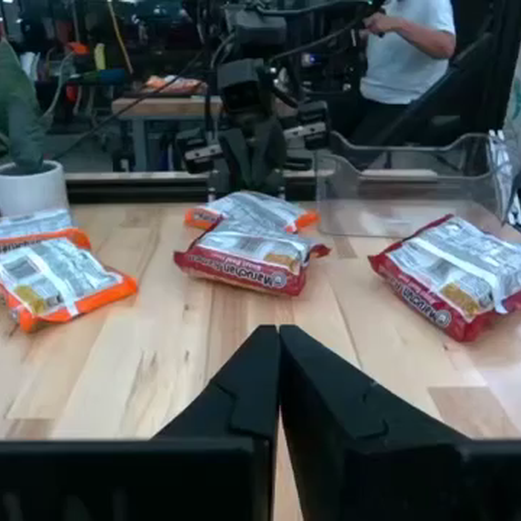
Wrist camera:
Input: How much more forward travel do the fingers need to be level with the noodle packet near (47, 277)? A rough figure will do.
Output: 34cm
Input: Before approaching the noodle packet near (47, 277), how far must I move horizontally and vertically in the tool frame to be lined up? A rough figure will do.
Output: 20cm to the left; 11cm down
